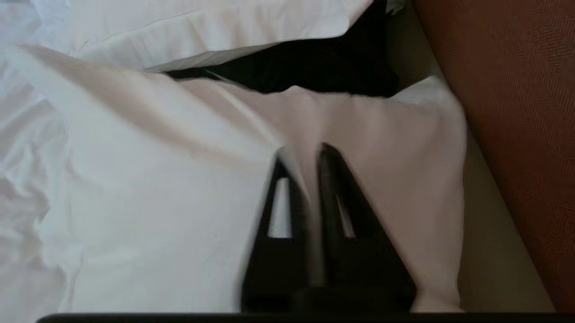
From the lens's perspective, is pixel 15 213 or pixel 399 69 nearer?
pixel 15 213

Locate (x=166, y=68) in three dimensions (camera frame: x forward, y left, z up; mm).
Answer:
(416, 176, 137)

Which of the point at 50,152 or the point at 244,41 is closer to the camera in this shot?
the point at 244,41

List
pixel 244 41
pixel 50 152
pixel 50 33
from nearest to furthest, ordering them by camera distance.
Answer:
pixel 244 41
pixel 50 152
pixel 50 33

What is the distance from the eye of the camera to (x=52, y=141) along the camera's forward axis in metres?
0.46

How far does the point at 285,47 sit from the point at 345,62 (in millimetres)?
101

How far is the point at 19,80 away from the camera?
0.51 metres

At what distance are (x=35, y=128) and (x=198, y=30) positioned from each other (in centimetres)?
33.0

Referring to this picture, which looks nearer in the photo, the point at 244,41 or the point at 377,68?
the point at 244,41

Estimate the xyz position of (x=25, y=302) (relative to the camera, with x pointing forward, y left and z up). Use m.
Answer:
(0.350, 0.320, -0.170)

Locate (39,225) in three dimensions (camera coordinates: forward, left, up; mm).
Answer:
(395, 343, -86)

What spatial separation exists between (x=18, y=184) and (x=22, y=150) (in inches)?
2.35

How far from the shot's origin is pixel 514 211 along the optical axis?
0.32 metres

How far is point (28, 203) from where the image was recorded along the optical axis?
408 millimetres

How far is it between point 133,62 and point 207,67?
0.12m

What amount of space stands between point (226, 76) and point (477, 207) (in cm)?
40.2

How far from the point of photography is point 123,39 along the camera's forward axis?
38.1 cm

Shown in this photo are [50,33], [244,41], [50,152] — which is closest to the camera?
[244,41]

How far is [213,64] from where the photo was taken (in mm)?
432

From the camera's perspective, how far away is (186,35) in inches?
14.79

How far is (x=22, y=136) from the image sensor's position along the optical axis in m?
0.46

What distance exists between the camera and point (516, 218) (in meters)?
0.32

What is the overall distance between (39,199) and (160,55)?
27.2 centimetres
